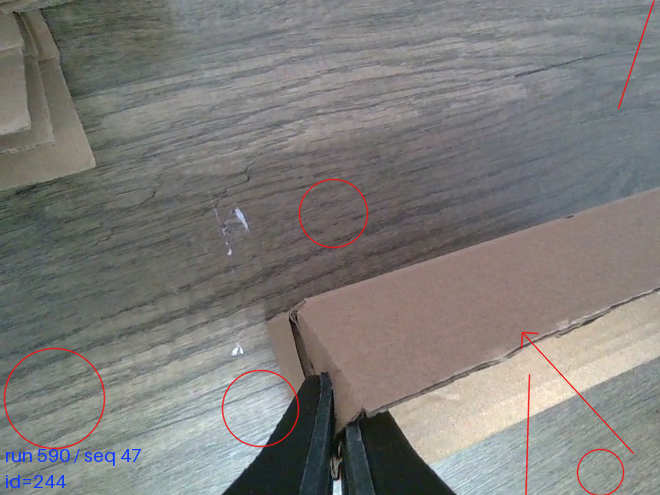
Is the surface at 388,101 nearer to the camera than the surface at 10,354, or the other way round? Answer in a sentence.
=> The surface at 10,354 is closer to the camera.
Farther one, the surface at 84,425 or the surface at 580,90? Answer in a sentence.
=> The surface at 580,90 is further.
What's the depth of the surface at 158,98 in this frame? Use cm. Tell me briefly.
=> Around 19.6 cm.
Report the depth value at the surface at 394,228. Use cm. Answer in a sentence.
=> That's 21.8 cm.
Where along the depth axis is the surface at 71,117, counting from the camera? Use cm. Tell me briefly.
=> Roughly 17.4 cm.
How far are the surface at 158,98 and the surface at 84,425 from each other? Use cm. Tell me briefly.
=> Around 15.4 cm.
